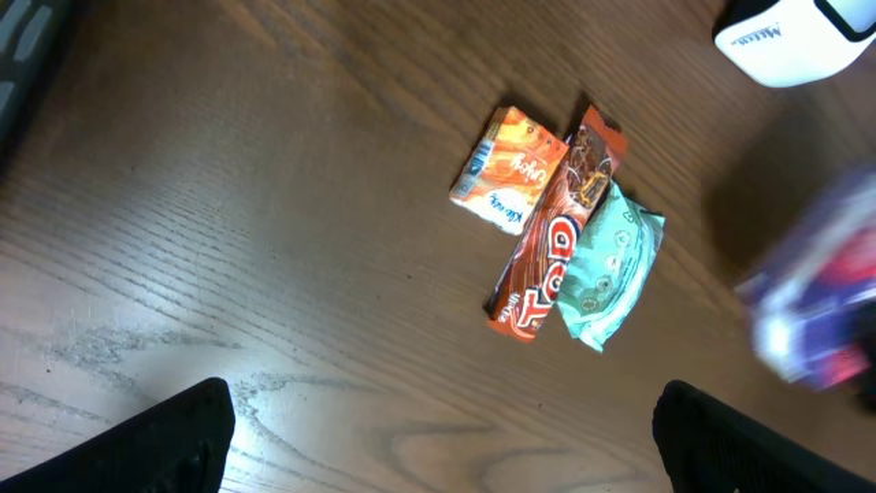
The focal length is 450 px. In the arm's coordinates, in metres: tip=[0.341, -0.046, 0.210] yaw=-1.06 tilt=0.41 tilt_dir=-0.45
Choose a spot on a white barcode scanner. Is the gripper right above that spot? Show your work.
White barcode scanner: pixel (791, 40)
Spot straight below the gripper: (328, 228)
Gap right in the image ≈ 0.317 m
Gap up in the image ≈ 0.130 m
Image right, in the arm's axes = (cos(yaw), sin(yaw)) = (cos(-1.06), sin(-1.06)) = (0.489, -0.872)
Image up, in the arm's axes = (-sin(yaw), cos(yaw)) = (0.872, 0.489)
Move = gap right * image right + gap up * image up = 0.317 * (0.489, -0.872) + 0.130 * (0.872, 0.489) = (0.268, -0.213) m
Goal = tip + move = (0.341, -0.046) + (0.268, -0.213) = (0.609, -0.259) m
Distance to move = sqrt(0.268^2 + (-0.213)^2) = 0.342 m
Lined up (within 0.02 m)? 0.342 >= 0.02, so no
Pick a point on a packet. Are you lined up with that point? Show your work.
Packet: pixel (527, 288)
Spot straight below the gripper: (328, 228)
Gap right in the image ≈ 0.140 m
Gap up in the image ≈ -0.049 m
Image right, in the arm's axes = (cos(yaw), sin(yaw)) = (cos(-1.06), sin(-1.06)) = (0.489, -0.872)
Image up, in the arm's axes = (-sin(yaw), cos(yaw)) = (0.872, 0.489)
Move = gap right * image right + gap up * image up = 0.140 * (0.489, -0.872) + (-0.049) * (0.872, 0.489) = (0.026, -0.146) m
Goal = tip + move = (0.341, -0.046) + (0.026, -0.146) = (0.367, -0.192) m
Distance to move = sqrt(0.026^2 + (-0.146)^2) = 0.148 m
Lined up (within 0.02 m)? 0.148 >= 0.02, so no
